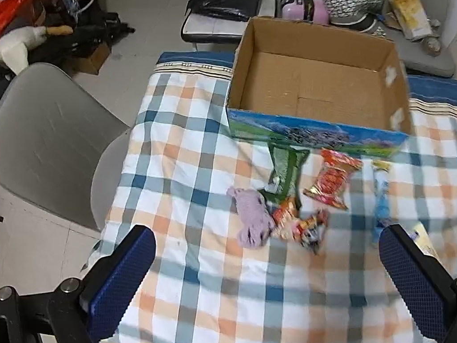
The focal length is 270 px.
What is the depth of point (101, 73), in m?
1.528
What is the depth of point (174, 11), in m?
1.812
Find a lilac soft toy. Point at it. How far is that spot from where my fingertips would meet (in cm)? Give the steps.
Where the fingertips would meet: pixel (266, 217), depth ≈ 13.1 cm
Lilac soft toy: pixel (257, 222), depth ≈ 41.6 cm
Ahead = object depth - fingertip depth = 41.6 - 13.1 = 28.5 cm
Right of the fingertips ≈ -1.3 cm
Down from the fingertips ≈ 8.4 cm
Distance = √(ahead² + right² + down²) = √(28.5² + (-1.3)² + 8.4²) = 29.7 cm
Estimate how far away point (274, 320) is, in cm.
36.5
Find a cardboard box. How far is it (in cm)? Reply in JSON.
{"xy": [311, 85], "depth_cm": 59.2}
